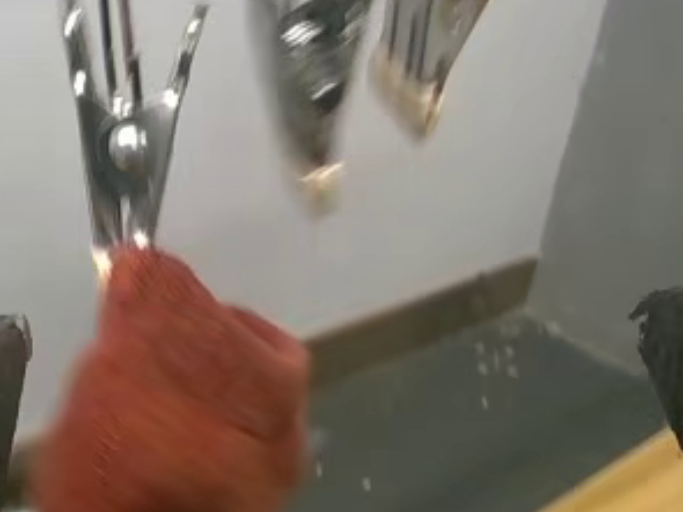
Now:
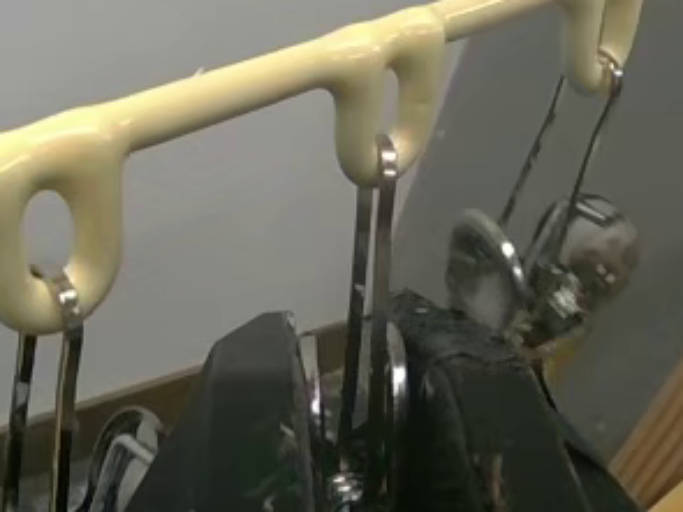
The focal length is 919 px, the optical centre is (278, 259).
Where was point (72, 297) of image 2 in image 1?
moved
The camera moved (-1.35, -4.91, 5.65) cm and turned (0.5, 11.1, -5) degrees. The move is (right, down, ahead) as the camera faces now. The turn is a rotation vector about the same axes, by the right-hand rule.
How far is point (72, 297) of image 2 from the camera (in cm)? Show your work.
In image 1: it moved, so can't triangulate
Depth by eye ≈ 9.4 cm
